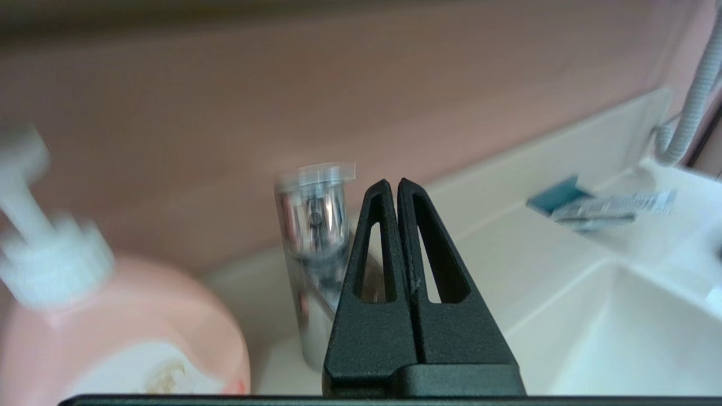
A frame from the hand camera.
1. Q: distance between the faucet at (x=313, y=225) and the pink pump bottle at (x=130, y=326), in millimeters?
Around 108 mm.
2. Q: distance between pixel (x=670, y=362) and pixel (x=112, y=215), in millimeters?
Around 472 mm.
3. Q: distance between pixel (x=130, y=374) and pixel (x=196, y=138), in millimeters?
Around 142 mm.
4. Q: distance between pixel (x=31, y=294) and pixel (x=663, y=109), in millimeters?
Around 826 mm.
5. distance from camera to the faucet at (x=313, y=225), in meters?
Around 0.209 m.
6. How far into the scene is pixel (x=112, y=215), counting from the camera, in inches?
Around 9.0 in.
